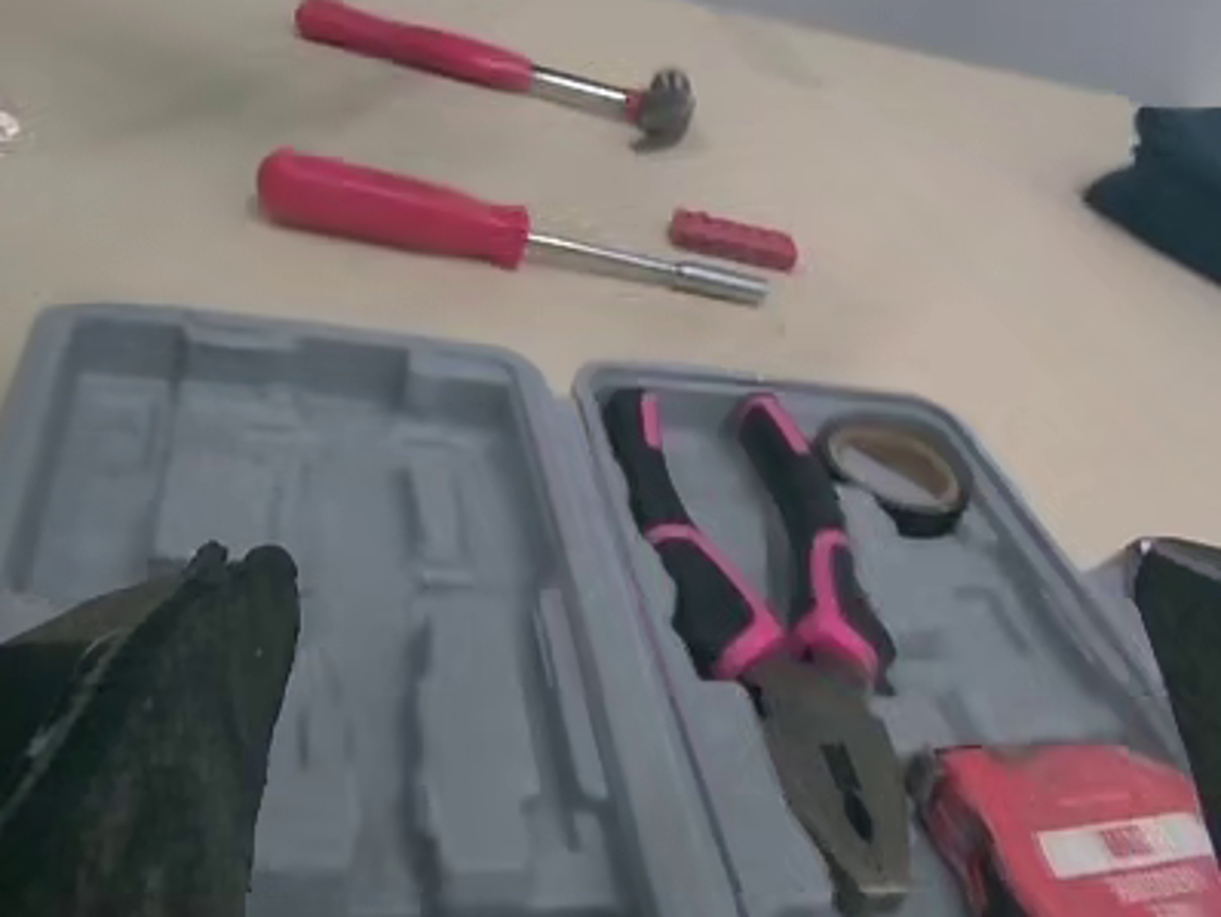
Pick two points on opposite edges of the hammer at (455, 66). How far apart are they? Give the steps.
Real span ≈ 17.4 cm
Endpoints: (301, 35), (691, 115)
Span in the image = √((691 − 301)² + (115 − 35)²) = 398 px
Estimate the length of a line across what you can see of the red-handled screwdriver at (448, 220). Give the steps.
Real span ≈ 17.3 cm
Endpoints: (260, 183), (765, 284)
Span in the image = √((765 − 260)² + (284 − 183)²) = 515 px
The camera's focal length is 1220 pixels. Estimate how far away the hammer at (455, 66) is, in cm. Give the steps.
Distance from the camera = focal length × real span ÷ span in the image = 1220 × 17.4 ÷ 398 = 53.3 cm
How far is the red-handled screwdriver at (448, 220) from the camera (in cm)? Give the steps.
Distance from the camera = focal length × real span ÷ span in the image = 1220 × 17.3 ÷ 515 = 41.0 cm
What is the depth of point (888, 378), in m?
0.409
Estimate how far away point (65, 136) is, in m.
0.390
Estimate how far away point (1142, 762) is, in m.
0.249
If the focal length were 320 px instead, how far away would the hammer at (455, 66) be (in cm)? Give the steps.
Distance from the camera = focal length × real span ÷ span in the image = 320 × 17.4 ÷ 398 = 14.0 cm
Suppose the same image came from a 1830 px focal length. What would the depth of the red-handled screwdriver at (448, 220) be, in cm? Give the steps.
Distance from the camera = focal length × real span ÷ span in the image = 1830 × 17.3 ÷ 515 = 61.5 cm
